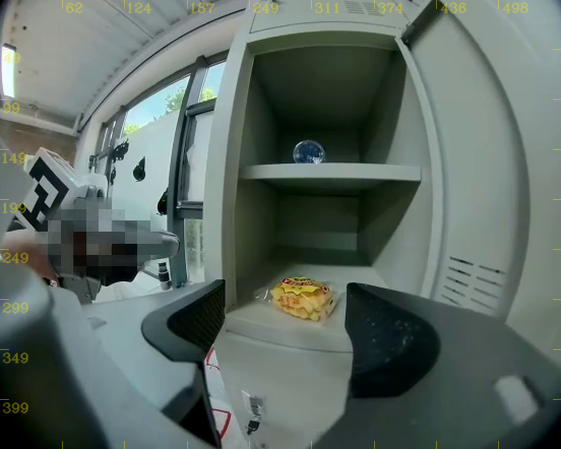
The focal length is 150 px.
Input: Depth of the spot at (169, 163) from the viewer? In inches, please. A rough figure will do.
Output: 43 inches
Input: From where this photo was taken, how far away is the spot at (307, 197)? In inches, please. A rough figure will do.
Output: 21 inches
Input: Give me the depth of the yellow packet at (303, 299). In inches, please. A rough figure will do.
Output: 8 inches
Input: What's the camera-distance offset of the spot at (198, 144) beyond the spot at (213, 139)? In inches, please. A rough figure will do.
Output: 33 inches
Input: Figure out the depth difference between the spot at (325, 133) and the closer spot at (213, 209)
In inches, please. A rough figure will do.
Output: 12 inches
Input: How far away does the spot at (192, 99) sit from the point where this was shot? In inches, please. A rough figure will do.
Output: 37 inches
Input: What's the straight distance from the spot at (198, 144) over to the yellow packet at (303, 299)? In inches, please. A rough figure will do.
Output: 49 inches
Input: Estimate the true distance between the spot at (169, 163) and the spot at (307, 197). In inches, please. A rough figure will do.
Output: 50 inches
